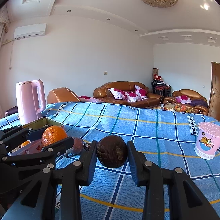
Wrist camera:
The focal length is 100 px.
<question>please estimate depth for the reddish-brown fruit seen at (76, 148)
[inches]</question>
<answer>8.7 in</answer>
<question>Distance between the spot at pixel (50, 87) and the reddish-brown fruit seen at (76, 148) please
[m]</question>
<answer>2.287 m</answer>
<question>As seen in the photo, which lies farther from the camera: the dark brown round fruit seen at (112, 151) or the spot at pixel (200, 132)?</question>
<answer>The spot at pixel (200, 132)</answer>
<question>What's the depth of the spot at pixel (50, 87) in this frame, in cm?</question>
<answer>202.6 cm</answer>
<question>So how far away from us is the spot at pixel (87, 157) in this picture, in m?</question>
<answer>0.083 m</answer>
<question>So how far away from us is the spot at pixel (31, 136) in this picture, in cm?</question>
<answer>12.7 cm</answer>
